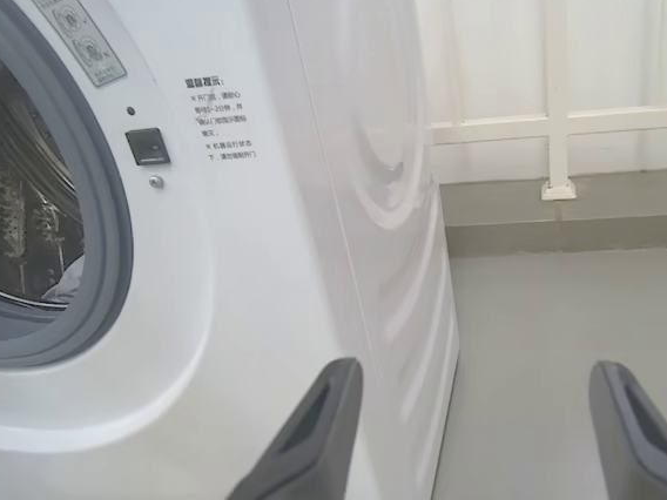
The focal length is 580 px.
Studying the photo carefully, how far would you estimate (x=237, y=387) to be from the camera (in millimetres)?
445

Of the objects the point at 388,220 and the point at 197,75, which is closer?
the point at 197,75

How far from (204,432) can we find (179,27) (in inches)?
11.63

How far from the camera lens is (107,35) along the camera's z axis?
37.3 centimetres

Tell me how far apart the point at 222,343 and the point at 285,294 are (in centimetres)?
6.9

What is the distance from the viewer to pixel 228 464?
0.49m

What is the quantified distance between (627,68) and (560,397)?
0.72 m

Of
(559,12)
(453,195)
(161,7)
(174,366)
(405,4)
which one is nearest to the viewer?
(161,7)

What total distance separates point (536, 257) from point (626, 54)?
0.43 m

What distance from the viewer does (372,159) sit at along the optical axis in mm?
504

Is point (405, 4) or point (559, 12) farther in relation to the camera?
point (559, 12)

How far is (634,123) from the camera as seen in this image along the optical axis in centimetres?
111.3

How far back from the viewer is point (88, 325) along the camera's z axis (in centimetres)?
48.3

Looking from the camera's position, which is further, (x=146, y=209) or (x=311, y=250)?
(x=146, y=209)

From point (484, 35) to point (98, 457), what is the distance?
3.400 feet

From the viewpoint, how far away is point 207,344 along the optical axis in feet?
1.42

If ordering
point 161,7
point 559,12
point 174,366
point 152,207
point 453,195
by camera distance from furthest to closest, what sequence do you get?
point 453,195 → point 559,12 → point 174,366 → point 152,207 → point 161,7

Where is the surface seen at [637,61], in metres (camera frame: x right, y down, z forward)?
(0.591, -0.378, 1.099)

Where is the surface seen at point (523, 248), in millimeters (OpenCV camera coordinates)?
(382, -8, 1150)

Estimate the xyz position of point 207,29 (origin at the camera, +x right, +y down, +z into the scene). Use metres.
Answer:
(-0.063, -0.112, 0.335)

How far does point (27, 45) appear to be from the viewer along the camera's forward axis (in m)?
0.39

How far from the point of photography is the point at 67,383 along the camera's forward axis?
524 millimetres

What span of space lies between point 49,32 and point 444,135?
94.5 cm
